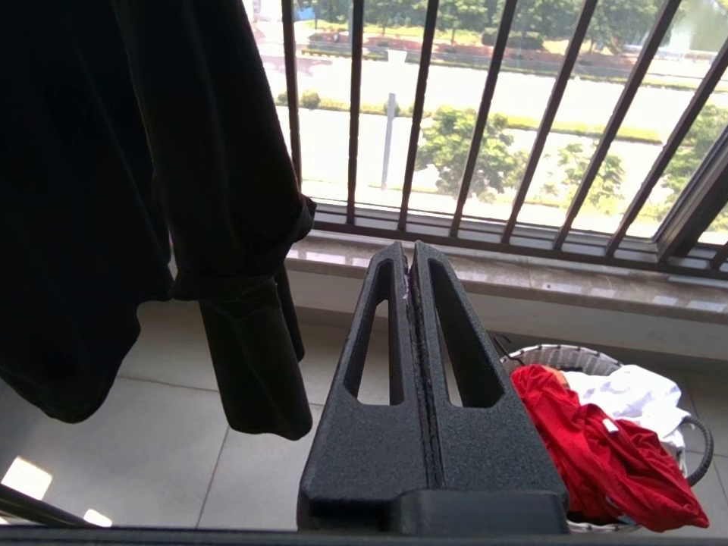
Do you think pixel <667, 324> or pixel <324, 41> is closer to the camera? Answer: Pixel <324, 41>
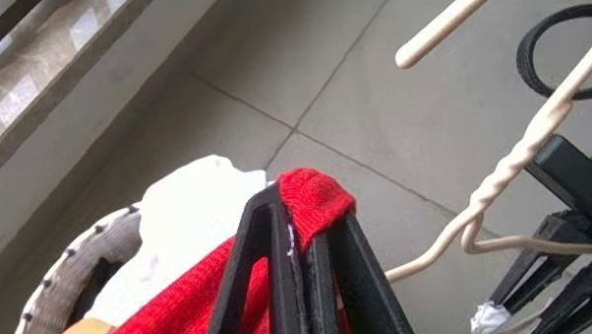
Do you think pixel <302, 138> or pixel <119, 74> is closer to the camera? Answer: Pixel <119, 74>
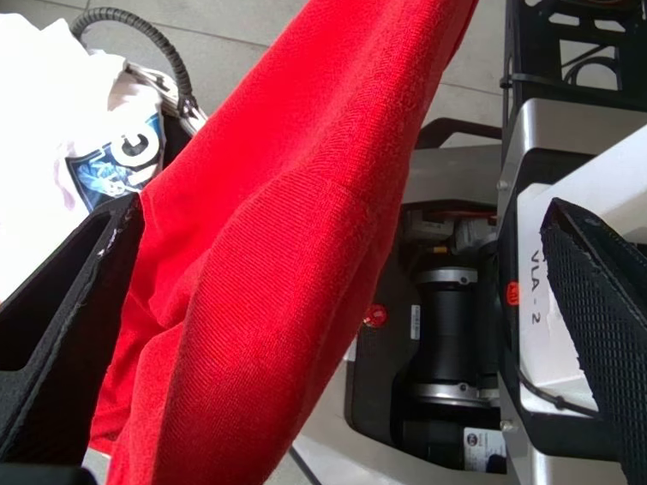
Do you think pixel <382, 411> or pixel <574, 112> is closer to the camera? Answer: Pixel <574, 112>
